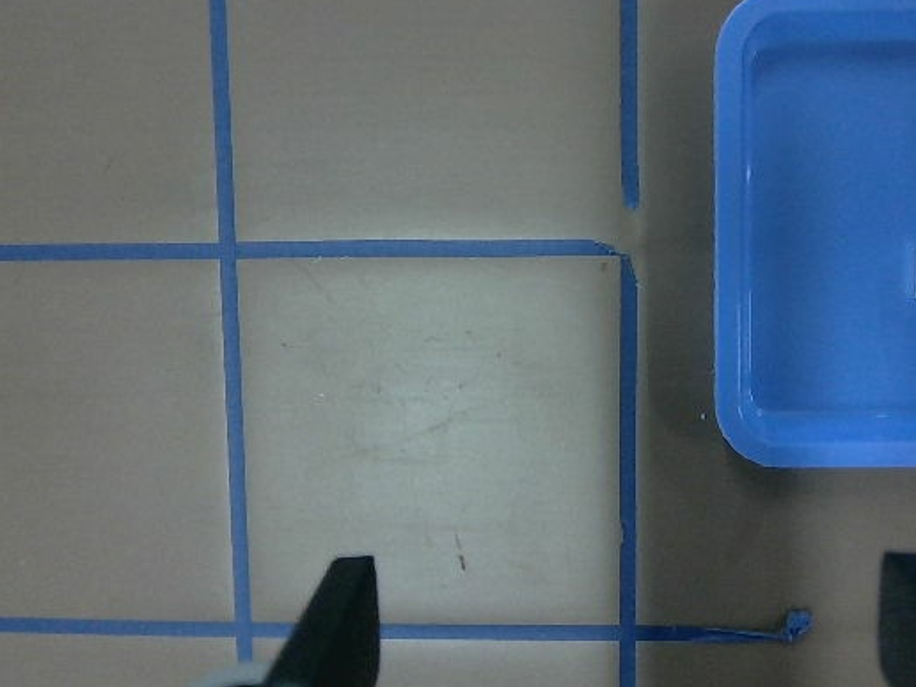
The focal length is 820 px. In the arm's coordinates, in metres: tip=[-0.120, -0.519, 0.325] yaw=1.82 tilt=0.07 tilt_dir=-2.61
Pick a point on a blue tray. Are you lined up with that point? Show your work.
Blue tray: pixel (897, 118)
Spot straight below the gripper: (605, 335)
Error right in the picture ≈ 0.171 m
Error up in the picture ≈ 0.125 m
Picture right, in the arm's axes = (cos(yaw), sin(yaw)) = (cos(1.82), sin(1.82)) = (-0.247, 0.969)
Picture up, in the arm's axes = (-sin(yaw), cos(yaw)) = (-0.969, -0.247)
Move = error right × picture right + error up × picture up = 0.171 × (-0.247, 0.969) + 0.125 × (-0.969, -0.247) = (-0.163, 0.135) m
New position = tip + move = (-0.120, -0.519) + (-0.163, 0.135) = (-0.283, -0.384) m
Distance to move = √((-0.163)² + 0.135²) = 0.212 m
Lined up (within 0.02 m)? 0.212 ≥ 0.02, so no
